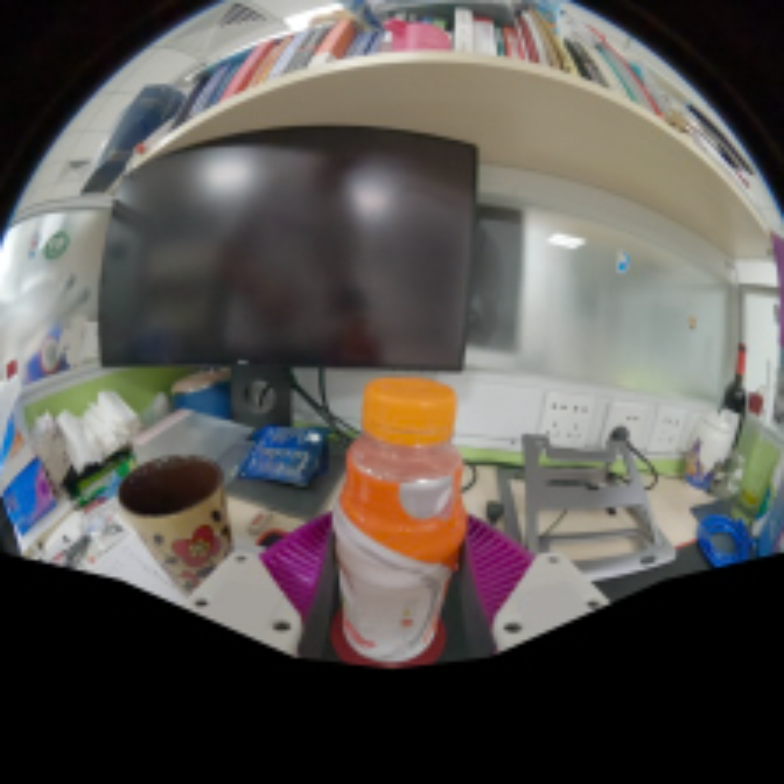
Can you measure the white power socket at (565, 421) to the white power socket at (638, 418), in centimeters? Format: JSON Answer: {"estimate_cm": 15.1}
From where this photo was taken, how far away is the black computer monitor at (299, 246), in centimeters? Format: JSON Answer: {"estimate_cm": 32.1}
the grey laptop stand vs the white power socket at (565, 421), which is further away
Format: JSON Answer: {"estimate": "white power socket"}
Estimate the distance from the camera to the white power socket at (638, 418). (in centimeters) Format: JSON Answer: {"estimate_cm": 38.7}
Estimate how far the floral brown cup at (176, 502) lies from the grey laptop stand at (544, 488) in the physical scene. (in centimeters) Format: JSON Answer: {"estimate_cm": 37.8}
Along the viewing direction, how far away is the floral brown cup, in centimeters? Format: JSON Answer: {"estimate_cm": 19.4}
